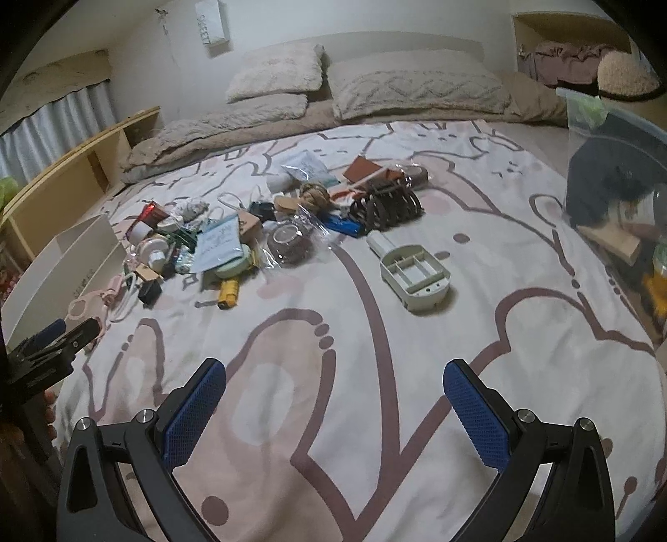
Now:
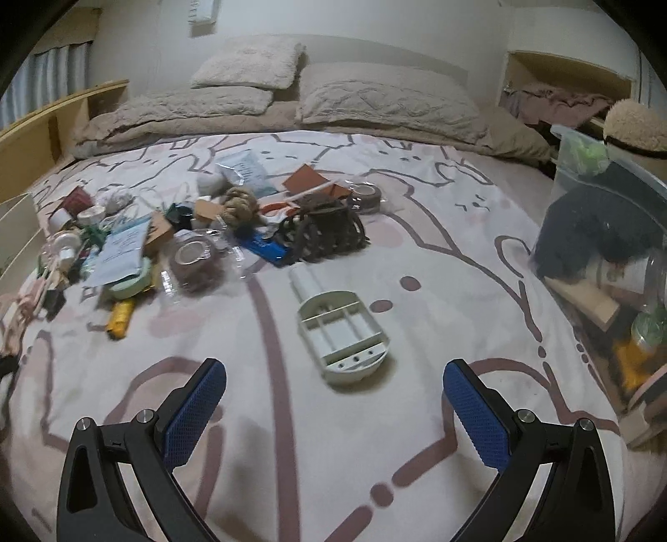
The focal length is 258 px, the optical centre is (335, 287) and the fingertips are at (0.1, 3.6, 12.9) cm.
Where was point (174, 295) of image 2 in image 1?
[275, 268]
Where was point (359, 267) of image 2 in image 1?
[420, 231]
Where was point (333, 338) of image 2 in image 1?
[409, 278]
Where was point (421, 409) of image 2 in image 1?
[480, 323]
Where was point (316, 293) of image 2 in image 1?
[391, 249]
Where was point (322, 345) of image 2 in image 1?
[402, 283]
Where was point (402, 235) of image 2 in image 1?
[450, 203]
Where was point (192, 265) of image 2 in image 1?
[290, 242]
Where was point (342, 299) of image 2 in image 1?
[412, 250]
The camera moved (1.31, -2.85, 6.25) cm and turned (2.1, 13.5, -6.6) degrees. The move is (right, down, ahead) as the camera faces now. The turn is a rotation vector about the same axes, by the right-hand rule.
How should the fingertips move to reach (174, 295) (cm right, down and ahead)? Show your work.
In image 1: (275, 268)
Lens distortion: too large to triangulate
Depth: about 19.1 cm
Right of the camera: about -13.9 cm
Down from the camera: about 0.7 cm
Offset = (right, down, depth) - fingertips = (-13.9, 0.7, 19.1) - (0.1, 3.6, 12.9) = (-14.0, -2.9, 6.2) cm
Between the fingers? no
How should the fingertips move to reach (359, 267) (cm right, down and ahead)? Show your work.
In image 1: (420, 231)
Lens distortion: too large to triangulate
Depth: about 24.3 cm
Right of the camera = (x - centre x) * depth / focal length = (359 - 335) * 24.3 / 258 = 2.3 cm
Down from the camera = (y - centre y) * depth / focal length = (267 - 287) * 24.3 / 258 = -1.9 cm
Offset = (right, down, depth) - fingertips = (2.3, -1.9, 24.3) - (0.1, 3.6, 12.9) = (2.2, -5.5, 11.4) cm
Between the fingers? no
